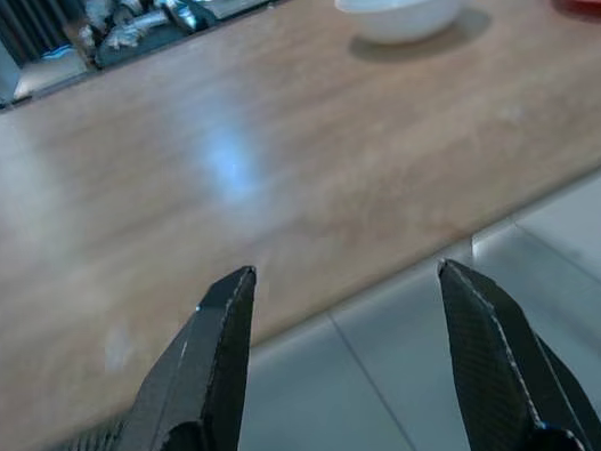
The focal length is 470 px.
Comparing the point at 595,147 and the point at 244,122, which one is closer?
the point at 595,147

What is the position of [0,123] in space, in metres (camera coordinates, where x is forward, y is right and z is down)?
(0.693, -0.447, -0.152)

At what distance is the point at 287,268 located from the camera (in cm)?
26.3

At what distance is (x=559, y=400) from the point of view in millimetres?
67

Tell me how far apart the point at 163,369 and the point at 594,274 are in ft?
3.598

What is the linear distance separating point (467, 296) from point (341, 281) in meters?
0.155

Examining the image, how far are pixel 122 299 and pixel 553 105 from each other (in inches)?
12.17

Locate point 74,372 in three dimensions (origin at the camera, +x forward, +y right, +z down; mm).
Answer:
(248, -119, 78)

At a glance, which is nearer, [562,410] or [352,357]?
[562,410]

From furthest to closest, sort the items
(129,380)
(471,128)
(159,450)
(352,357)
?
(352,357) → (471,128) → (129,380) → (159,450)

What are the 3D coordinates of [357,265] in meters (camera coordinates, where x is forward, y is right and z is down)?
(0.250, 0.031, 0.021)

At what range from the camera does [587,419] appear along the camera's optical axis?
0.066 meters

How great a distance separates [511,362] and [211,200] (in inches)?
11.36

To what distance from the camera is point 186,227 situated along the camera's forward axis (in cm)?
32.2

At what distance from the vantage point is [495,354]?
7.6cm

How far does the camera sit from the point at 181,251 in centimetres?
30.2

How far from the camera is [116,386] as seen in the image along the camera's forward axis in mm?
233

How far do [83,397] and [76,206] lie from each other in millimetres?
206

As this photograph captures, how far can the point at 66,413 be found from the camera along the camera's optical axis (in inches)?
9.00

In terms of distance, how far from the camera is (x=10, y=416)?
0.237 meters

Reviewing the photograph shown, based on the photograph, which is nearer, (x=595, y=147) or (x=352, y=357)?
(x=595, y=147)

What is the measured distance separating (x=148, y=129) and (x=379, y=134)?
258 millimetres

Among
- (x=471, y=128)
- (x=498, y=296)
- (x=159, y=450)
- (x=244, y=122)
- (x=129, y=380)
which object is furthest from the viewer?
(x=244, y=122)
